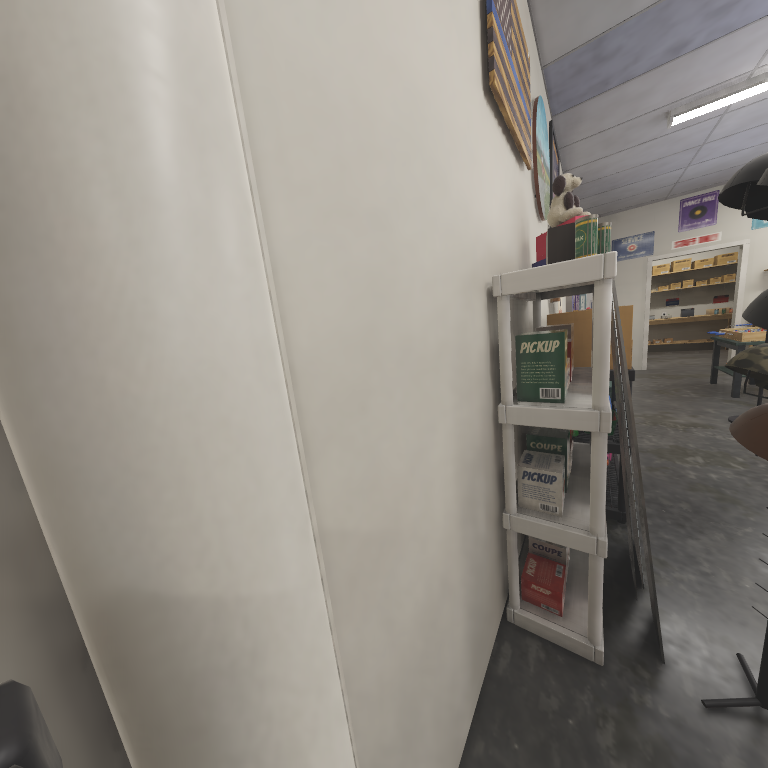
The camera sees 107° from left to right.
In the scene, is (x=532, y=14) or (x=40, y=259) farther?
(x=532, y=14)

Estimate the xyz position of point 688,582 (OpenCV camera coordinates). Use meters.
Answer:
(1.483, 0.967, 1.370)

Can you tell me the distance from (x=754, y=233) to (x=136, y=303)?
7973 mm

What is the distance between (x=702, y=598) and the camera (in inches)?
50.80

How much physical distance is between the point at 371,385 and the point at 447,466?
1.345 ft

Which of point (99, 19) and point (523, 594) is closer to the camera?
point (99, 19)

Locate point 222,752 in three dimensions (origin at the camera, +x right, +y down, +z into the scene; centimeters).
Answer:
(-9.2, 21.0, 16.1)

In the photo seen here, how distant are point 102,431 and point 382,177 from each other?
579 millimetres

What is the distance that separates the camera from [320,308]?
40.5 centimetres

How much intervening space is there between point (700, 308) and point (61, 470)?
417.02 inches

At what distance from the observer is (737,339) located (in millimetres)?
3654

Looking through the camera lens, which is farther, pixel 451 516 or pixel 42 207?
pixel 451 516

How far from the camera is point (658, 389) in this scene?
14.340 ft

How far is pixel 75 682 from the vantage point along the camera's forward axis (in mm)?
215

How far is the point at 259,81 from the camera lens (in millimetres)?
327

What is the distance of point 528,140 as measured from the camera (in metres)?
1.461

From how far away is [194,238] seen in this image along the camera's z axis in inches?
5.34

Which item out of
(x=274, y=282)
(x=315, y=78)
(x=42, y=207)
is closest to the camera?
(x=42, y=207)

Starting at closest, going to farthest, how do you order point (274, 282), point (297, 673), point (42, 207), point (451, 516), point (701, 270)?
1. point (42, 207)
2. point (297, 673)
3. point (274, 282)
4. point (451, 516)
5. point (701, 270)

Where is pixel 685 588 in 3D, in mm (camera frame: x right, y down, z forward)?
(1440, 977, 1343)

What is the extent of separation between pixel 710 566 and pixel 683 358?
7251 millimetres

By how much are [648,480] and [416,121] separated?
2.853 m

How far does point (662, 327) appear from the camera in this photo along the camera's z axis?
736.1 centimetres
